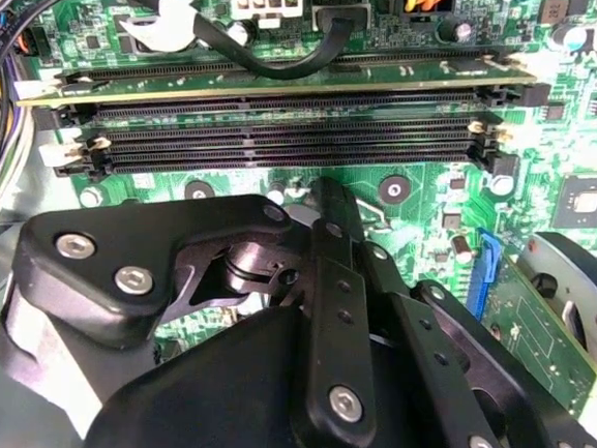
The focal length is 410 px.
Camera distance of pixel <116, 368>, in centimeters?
6.7
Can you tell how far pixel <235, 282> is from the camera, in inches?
4.4
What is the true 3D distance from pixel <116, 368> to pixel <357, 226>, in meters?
0.088
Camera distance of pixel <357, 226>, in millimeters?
135
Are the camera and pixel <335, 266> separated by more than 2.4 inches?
Yes
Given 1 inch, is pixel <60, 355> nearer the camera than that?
No
